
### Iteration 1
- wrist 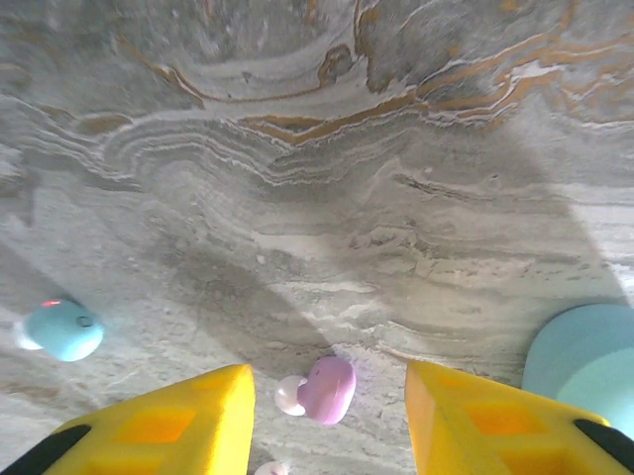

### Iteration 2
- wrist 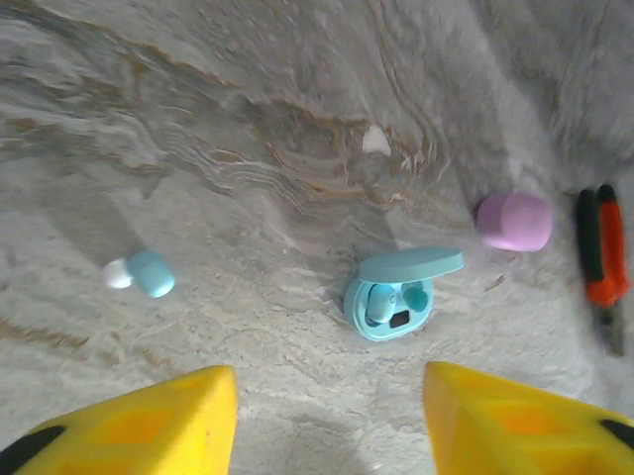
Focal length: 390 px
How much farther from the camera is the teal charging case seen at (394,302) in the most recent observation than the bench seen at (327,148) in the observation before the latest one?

11.3 cm

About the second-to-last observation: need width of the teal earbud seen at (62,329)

about 1.7 cm

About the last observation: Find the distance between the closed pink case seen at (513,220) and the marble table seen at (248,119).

about 18.7 cm

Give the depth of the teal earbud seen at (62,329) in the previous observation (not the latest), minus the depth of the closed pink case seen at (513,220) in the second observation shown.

-14.8 cm

